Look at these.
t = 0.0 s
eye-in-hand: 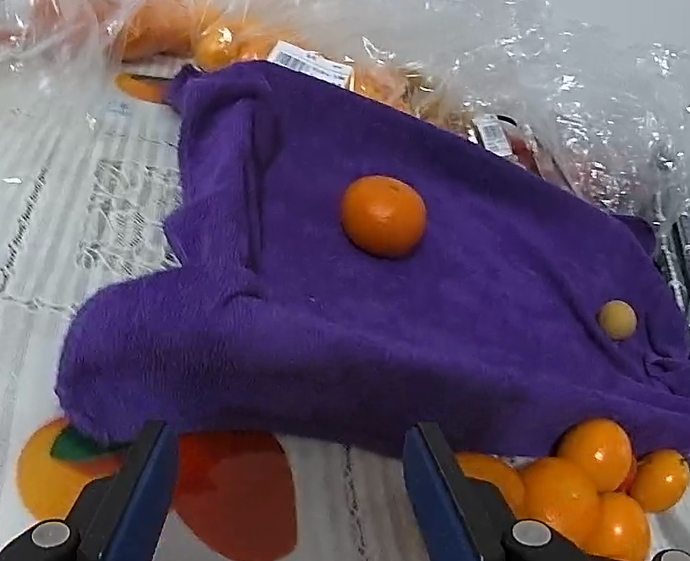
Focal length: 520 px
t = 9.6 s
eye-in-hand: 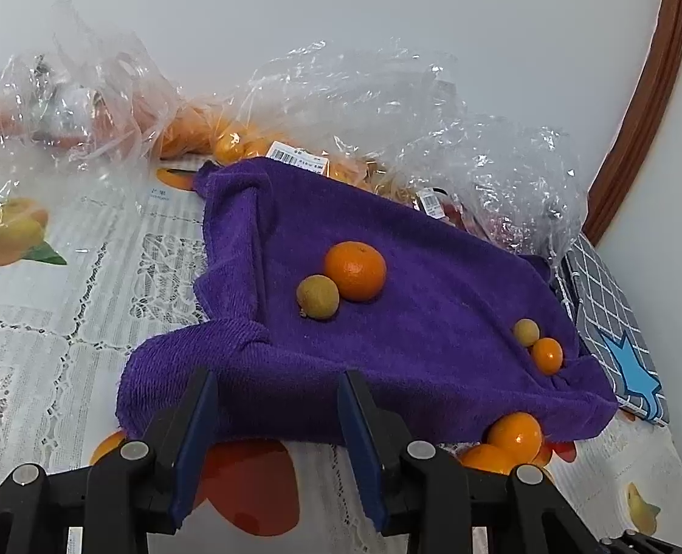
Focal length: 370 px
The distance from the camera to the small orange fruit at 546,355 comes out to 10.8 inches.
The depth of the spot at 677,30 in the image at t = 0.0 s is 19.4 inches.
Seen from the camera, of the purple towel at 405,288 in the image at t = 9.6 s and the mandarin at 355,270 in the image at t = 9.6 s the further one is the purple towel.
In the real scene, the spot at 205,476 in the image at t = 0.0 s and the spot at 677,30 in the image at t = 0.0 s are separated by 26.8 inches, point to point.
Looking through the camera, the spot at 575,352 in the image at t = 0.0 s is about 10.9 inches away.
